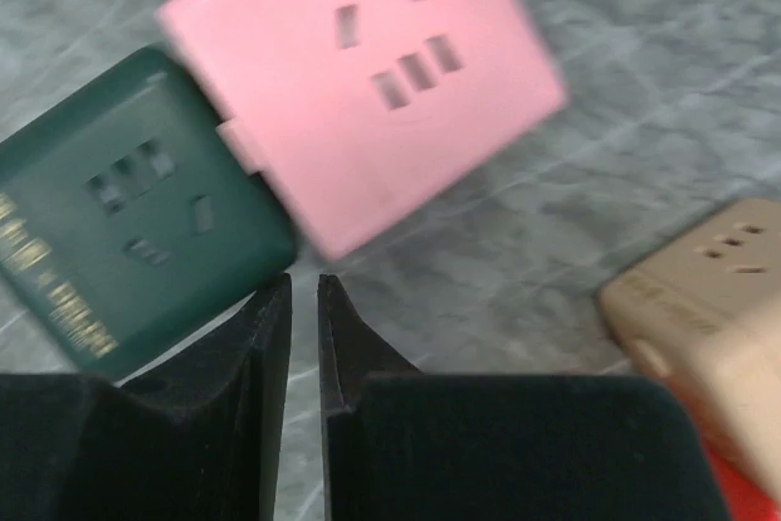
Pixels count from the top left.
The dark green cube adapter at column 116, row 215 is approximately 2.1 in in width.
The range from the camera to the pink cube socket at column 352, row 35 is 4.0 in.
